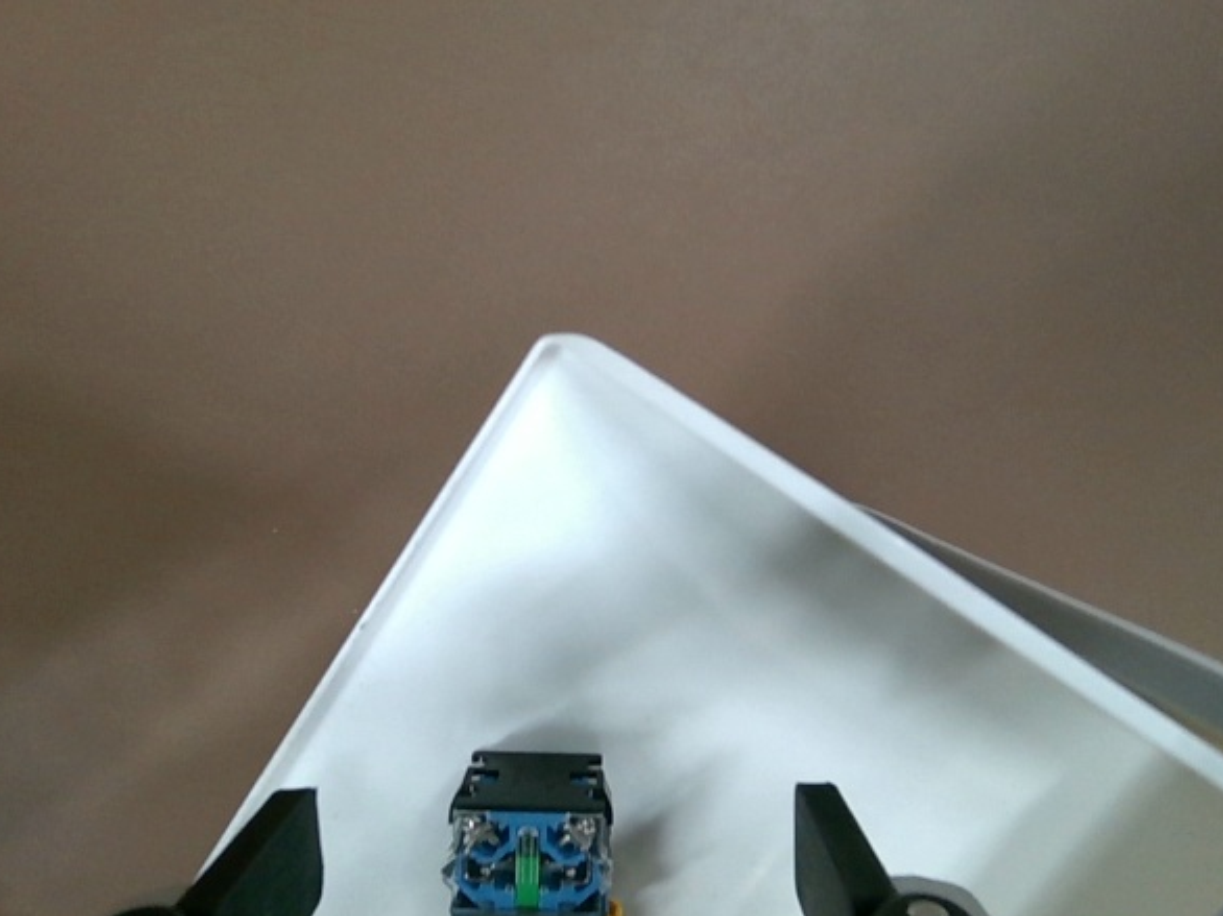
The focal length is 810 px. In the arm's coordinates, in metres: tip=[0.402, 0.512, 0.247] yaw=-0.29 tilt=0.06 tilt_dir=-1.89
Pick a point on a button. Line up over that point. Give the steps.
Button: pixel (533, 856)
Going straight down, the gripper lands at: (564, 724)
Error right in the image ≈ -0.006 m
Error up in the image ≈ -0.018 m
Image right, in the arm's axes = (cos(yaw), sin(yaw)) = (cos(-0.29), sin(-0.29)) = (0.958, -0.286)
Image up, in the arm's axes = (-sin(yaw), cos(yaw)) = (0.286, 0.958)
Move = error right · image right + error up · image up = -0.006 · (0.958, -0.286) + (-0.018) · (0.286, 0.958) = (-0.011, -0.016) m
Target = tip + move = (0.402, 0.512) + (-0.011, -0.016) = (0.391, 0.496) m
Distance to move = √((-0.011)² + (-0.016)²) = 0.019 m
Already lined up (within 0.02 m)? 0.019 < 0.02, so yes
